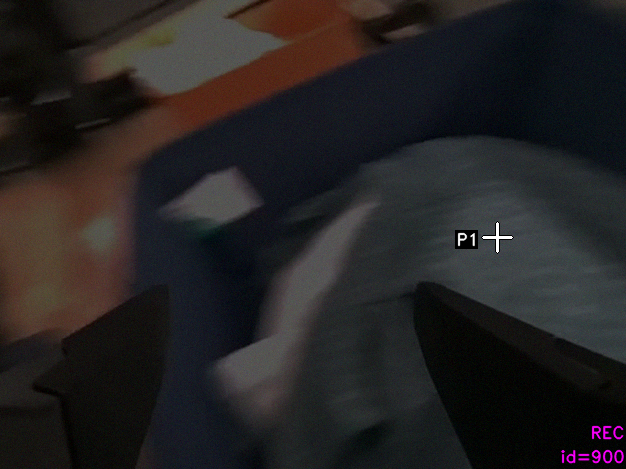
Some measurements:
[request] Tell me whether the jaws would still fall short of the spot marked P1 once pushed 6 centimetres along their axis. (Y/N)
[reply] Y
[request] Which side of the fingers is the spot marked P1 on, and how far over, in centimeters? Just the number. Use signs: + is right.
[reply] 9.3
